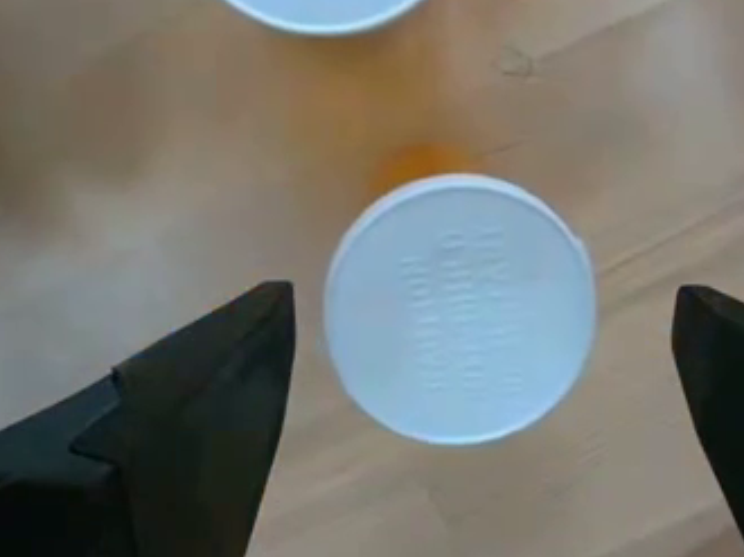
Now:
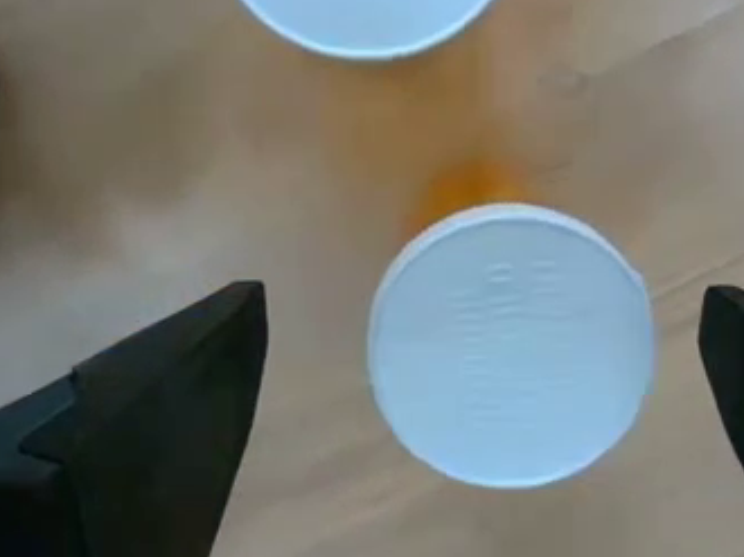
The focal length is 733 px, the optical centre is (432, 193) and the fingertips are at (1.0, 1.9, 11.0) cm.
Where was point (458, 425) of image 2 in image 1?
[409, 382]
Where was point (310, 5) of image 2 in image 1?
out of view
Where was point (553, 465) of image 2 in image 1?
[497, 423]
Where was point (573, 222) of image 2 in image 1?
[520, 191]
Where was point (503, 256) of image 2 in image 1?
[453, 223]
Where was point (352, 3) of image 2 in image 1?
out of view
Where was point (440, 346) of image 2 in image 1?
[393, 307]
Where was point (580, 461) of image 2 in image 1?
[523, 419]
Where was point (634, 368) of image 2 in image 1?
[576, 332]
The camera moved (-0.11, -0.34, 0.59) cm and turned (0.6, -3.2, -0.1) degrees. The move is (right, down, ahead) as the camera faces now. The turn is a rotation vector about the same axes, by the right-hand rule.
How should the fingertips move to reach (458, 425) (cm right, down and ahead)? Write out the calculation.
In image 1: (409, 382)
Lens distortion: small
Without the rotation = (409, 382) rotated by (-0.6, 3.2, 0.1) degrees = (450, 390)
Parallax in y = 390 - 425 = -35 px
Pixels from centre = 390 - 193 = 197 px
Depth = (focal length * move down - pixels from centre * move ahead) / parallax = (733 * (-0.34) - 197 * 0.59) / (-35) = (-249.22 - 116.23) / (-35) = -365.45 / (-35) = 10.4 cm
Right of the camera = (x - centre x) * depth / focal length = (458 - 432) * 10.4 / 733 = 0.4 cm
Down from the camera = (y - centre y) * depth / focal length = (425 - 193) * 10.4 / 733 = 3.3 cm
Offset = (right, down, depth) - fingertips = (0.4, 3.3, 10.4) - (1.0, 1.9, 11.0) = (-0.6, 1.4, -0.6) cm
Between the fingers? maybe
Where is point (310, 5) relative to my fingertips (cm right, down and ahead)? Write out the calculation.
In image 1: out of view, so can't triangulate
Depth by eye ~ 9.9 cm
Right of the camera = (x - centre x) * depth / focal length = (310 - 432) * 9.9 / 733 = -1.6 cm
Down from the camera = (y - centre y) * depth / focal length = (5 - 193) * 9.9 / 733 = -2.5 cm
Offset = (right, down, depth) - fingertips = (-1.6, -2.5, 9.9) - (1.0, 1.9, 11.0) = (-2.6, -4.4, -1.1) cm
Between the fingers? no
